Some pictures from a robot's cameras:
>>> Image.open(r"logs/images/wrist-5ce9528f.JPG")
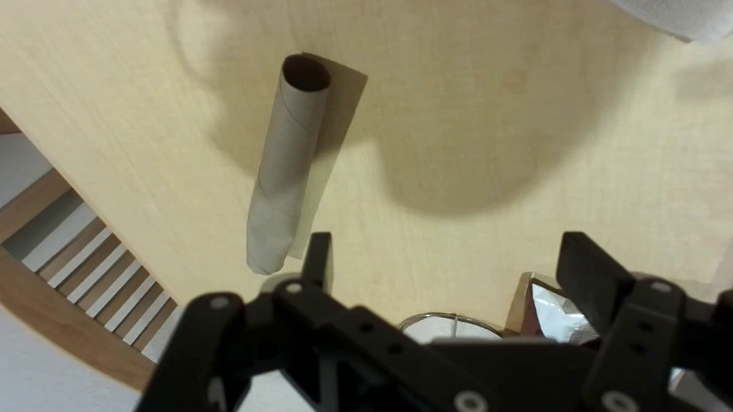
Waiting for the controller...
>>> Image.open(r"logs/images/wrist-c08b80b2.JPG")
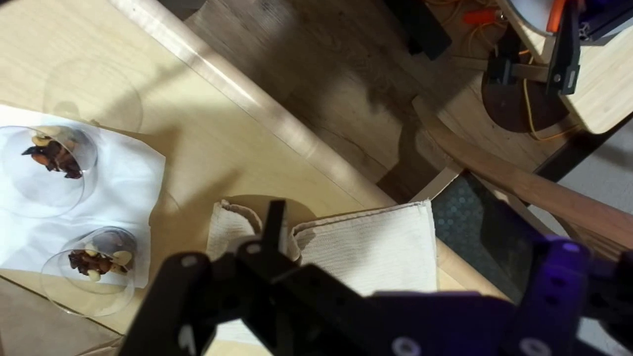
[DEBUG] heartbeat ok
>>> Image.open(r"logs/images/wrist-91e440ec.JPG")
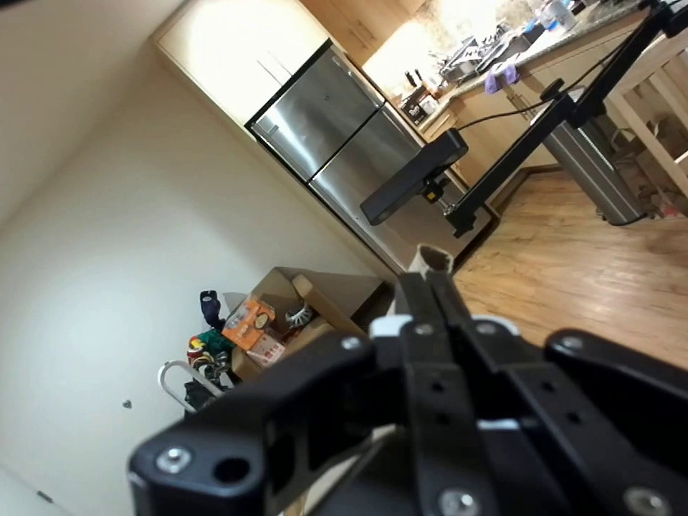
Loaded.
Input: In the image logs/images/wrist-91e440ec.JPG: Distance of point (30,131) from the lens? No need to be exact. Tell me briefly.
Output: About 3066 mm from the camera.
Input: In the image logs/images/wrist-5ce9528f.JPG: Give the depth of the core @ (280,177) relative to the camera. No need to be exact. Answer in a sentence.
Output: I'd say 381 mm.
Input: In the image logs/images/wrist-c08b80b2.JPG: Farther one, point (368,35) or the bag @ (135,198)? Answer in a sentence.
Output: Point (368,35) lies farther out.
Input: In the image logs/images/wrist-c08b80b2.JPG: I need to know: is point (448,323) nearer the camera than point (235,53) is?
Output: Yes
